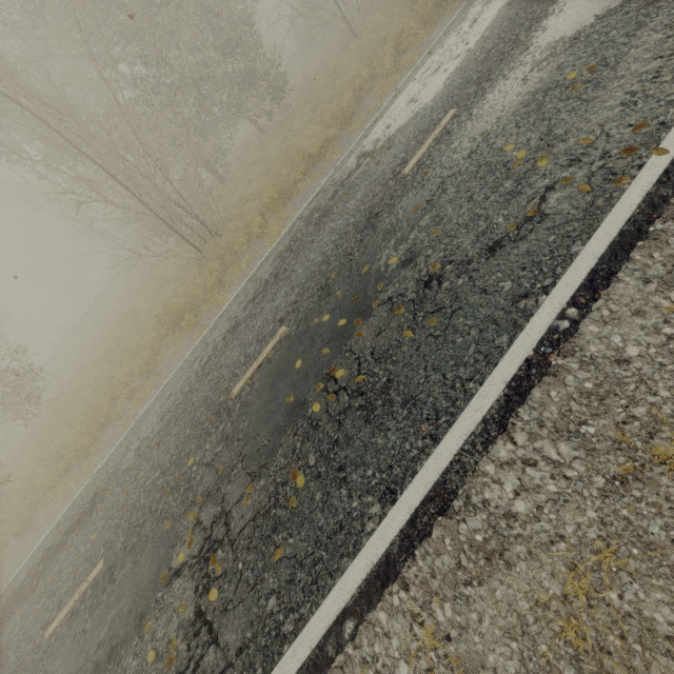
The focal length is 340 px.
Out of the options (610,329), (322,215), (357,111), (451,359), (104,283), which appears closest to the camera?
(610,329)

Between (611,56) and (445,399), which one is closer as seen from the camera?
(445,399)

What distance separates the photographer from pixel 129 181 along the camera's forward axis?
11.6 metres

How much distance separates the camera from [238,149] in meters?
23.3

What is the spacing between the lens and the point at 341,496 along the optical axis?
343cm

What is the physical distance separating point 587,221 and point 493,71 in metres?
4.41

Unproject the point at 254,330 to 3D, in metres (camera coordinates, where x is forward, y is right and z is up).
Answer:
(6.67, -1.64, 0.14)

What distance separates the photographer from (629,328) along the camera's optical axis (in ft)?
8.94

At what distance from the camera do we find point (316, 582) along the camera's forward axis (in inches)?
124

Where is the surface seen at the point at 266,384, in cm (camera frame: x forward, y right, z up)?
(530, -110, -75)

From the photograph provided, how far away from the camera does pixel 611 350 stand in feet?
8.94

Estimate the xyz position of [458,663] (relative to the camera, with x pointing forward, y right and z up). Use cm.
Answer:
(229, 83, -222)

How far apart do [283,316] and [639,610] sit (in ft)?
17.6

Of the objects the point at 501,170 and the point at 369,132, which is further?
the point at 369,132

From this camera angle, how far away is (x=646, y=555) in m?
2.05

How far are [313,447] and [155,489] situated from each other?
3642mm

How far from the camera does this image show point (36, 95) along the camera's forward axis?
368 inches

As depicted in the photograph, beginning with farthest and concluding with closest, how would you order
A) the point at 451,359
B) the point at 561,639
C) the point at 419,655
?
the point at 451,359 → the point at 419,655 → the point at 561,639

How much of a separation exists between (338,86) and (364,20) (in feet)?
25.1

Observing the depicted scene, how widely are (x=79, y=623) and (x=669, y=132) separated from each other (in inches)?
384

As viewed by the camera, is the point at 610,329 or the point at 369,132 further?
the point at 369,132

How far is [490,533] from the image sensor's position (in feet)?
8.53

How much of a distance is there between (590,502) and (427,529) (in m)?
1.22
